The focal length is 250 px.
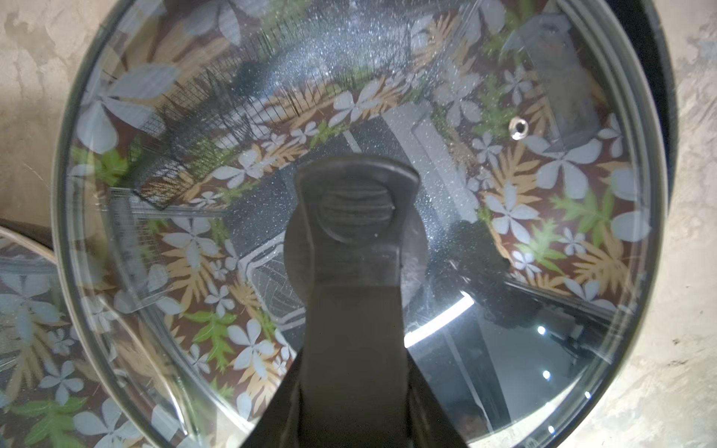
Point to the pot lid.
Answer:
(543,202)

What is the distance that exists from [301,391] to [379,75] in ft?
0.688

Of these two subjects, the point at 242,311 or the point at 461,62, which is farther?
the point at 242,311

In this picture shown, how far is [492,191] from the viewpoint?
0.219m

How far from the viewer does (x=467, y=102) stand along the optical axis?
0.209 metres

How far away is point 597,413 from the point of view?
24.7cm

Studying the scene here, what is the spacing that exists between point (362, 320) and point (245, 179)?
0.190 metres

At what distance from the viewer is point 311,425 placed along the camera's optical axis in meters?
0.067

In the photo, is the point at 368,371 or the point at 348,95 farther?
the point at 348,95

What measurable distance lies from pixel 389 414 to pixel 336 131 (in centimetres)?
19.4

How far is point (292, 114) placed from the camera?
0.699 feet

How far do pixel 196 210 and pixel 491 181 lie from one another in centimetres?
26.4

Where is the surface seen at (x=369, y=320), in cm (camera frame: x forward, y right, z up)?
(7.6, 0.4, -2.8)

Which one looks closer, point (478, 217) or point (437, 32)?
point (437, 32)

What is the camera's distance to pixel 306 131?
0.217 meters

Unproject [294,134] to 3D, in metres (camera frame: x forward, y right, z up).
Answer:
(0.218, -0.054, 0.069)

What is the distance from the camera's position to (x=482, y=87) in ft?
0.672

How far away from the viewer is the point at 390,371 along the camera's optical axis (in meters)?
0.071
